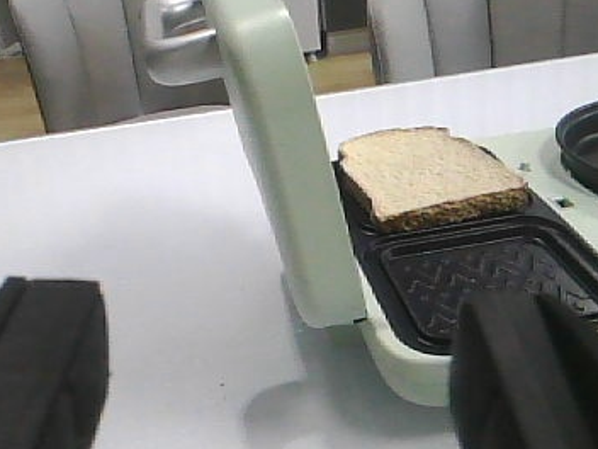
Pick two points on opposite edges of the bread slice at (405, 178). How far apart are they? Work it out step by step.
Actual size ≈ 10.8 cm
Endpoints: (349, 188), (500, 163)
Apparent size = sqrt((500 - 349)^2 + (188 - 163)^2) = 153 px
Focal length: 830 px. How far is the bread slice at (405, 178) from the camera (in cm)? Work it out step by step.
Distance from the camera = focal length * actual size / apparent size = 830 * 10.8 / 153 = 58.6 cm
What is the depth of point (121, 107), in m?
1.787
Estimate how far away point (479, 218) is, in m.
0.548
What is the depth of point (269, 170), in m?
0.351
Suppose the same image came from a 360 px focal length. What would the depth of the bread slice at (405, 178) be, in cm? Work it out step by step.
Distance from the camera = focal length * actual size / apparent size = 360 * 10.8 / 153 = 25.4 cm
